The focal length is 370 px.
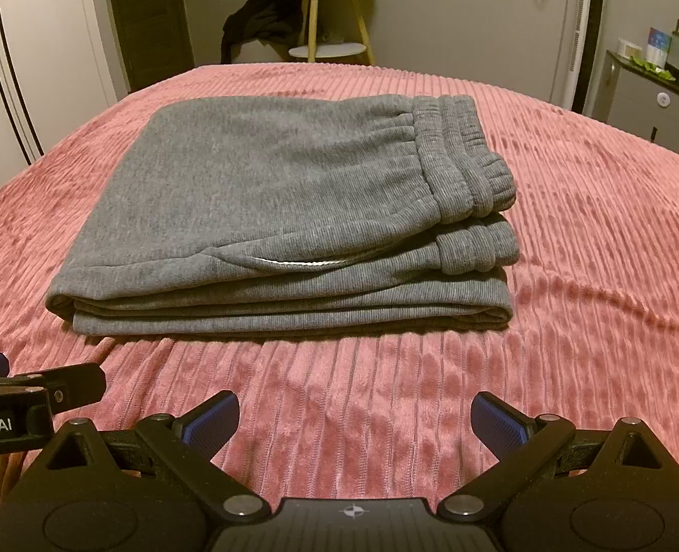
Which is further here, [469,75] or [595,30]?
[469,75]

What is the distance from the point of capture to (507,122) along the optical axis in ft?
1.34

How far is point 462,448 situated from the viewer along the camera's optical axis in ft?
0.54

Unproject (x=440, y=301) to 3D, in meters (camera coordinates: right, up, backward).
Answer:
(0.055, -0.013, -0.200)

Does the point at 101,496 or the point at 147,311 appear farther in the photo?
the point at 147,311

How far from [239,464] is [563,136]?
474 millimetres

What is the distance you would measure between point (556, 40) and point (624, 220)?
1591 millimetres

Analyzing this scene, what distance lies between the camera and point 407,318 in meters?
0.20

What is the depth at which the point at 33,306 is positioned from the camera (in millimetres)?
253

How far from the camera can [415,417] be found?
0.582 feet

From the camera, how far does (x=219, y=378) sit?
0.20 meters

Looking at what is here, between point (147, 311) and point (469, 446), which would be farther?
point (147, 311)

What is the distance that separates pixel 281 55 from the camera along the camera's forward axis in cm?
167.7

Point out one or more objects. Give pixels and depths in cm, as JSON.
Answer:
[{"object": "waistband", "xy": [465, 169], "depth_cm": 19.8}]

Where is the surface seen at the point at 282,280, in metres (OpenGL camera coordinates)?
(-0.030, -0.002, -0.198)

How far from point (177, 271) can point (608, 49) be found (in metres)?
1.73

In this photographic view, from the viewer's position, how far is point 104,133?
1.684 ft

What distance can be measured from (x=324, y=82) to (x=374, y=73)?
0.09 m
